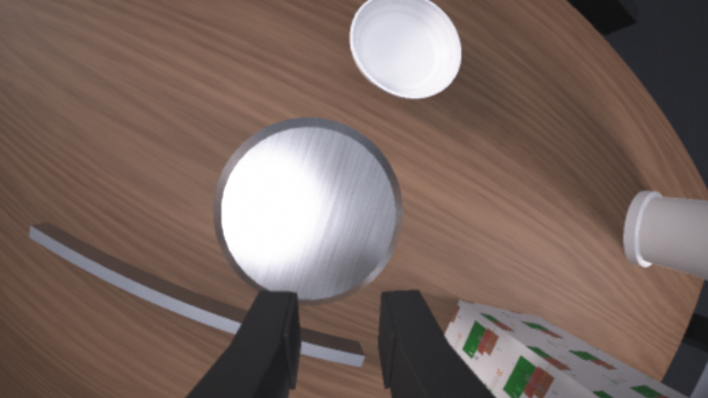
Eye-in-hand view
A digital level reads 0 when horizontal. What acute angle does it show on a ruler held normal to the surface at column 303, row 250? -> 90 degrees.
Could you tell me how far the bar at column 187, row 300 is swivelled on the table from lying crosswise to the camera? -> 20 degrees.
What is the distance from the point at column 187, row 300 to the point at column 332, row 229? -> 0.151 metres.
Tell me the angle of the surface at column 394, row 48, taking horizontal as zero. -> 0 degrees.
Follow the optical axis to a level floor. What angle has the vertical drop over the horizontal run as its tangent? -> 79 degrees.
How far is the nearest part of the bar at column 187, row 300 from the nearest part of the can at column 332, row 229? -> 0.061 metres.
